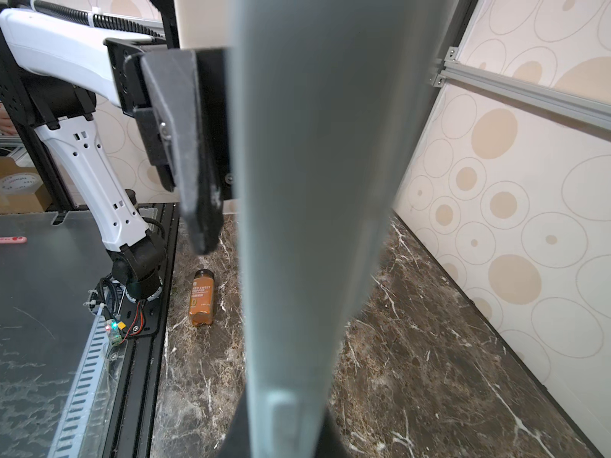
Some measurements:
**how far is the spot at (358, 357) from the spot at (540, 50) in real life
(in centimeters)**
67.9

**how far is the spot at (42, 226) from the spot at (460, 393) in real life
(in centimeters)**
100.1

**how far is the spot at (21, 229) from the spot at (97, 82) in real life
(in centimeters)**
62.6

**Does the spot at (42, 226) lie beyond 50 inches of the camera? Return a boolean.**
False

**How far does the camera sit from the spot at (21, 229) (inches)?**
22.3

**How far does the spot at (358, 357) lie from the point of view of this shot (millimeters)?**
516

